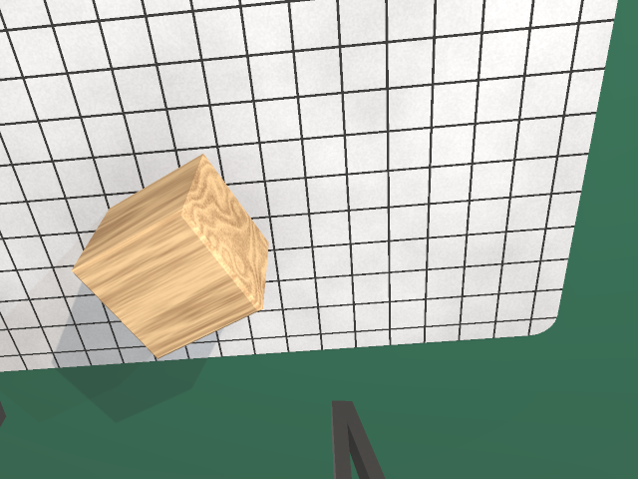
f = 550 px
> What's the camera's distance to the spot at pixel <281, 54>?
16.3 cm
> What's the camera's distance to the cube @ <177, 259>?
15.2 cm
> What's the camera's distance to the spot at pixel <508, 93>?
17.1 cm
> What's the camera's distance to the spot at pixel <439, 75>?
16.8 cm
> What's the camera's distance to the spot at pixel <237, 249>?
16.7 cm
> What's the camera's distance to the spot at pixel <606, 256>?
20.5 cm
